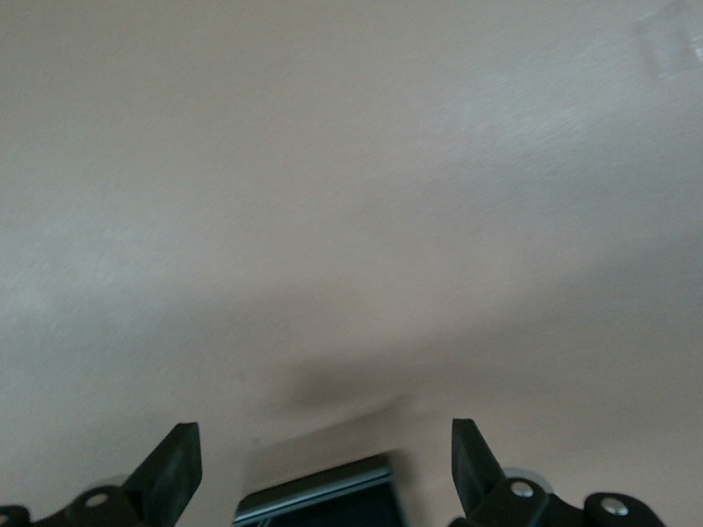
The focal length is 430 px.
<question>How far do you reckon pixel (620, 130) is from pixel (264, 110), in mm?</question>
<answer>154</answer>
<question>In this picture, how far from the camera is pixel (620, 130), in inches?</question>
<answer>7.3</answer>
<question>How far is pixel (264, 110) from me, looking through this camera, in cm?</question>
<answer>17.9</answer>
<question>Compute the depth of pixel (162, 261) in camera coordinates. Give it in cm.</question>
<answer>18.3</answer>
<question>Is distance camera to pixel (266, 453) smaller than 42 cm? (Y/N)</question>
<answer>Y</answer>
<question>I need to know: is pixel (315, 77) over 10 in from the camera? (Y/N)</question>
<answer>N</answer>
